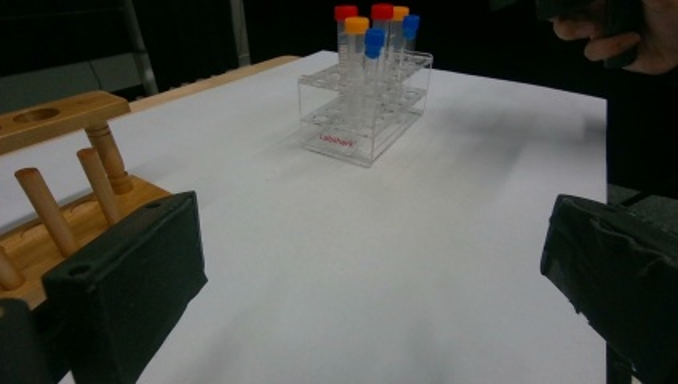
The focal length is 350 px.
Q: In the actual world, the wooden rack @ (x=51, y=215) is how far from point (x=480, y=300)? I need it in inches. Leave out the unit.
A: 10
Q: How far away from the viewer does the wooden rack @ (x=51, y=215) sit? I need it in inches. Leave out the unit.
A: 8
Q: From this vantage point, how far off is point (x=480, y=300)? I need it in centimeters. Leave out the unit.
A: 20
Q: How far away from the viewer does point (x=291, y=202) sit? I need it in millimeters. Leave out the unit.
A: 282
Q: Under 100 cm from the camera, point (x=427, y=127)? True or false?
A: True.
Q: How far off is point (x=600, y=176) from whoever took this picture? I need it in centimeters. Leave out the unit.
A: 32
